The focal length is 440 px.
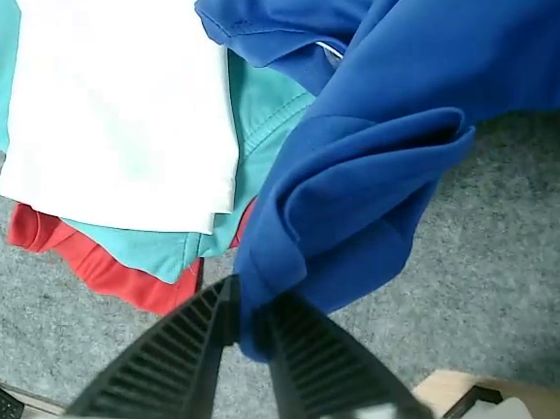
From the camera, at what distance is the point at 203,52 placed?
0.23 m

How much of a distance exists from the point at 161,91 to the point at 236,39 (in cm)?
5.3

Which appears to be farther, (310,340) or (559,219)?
(559,219)

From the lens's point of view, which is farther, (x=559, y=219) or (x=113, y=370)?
(x=559, y=219)

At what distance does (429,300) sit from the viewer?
0.25 metres

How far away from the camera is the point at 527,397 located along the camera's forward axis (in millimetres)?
239

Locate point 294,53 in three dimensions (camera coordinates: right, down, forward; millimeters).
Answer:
(7, -79, 224)

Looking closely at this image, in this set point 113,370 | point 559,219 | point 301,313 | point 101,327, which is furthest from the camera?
point 101,327

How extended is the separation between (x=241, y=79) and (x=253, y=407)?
0.675 ft

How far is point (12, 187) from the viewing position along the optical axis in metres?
0.25

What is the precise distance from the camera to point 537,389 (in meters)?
0.24

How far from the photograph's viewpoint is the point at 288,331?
10.7cm

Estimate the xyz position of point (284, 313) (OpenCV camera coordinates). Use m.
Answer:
(0.001, 0.027, 0.115)

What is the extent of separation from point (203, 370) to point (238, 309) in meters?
0.03

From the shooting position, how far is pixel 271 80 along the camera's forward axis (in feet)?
0.81

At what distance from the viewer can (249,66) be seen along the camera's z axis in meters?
0.25

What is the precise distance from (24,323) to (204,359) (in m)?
0.30

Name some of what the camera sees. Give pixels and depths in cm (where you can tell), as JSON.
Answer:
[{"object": "grey table", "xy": [507, 261], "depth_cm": 23.6}, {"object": "red shirt", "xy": [110, 265]}, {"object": "blue shirt", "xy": [380, 165]}, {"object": "teal shirt", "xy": [274, 115], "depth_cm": 24.9}, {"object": "white shirt", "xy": [119, 87], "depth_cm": 24.6}]
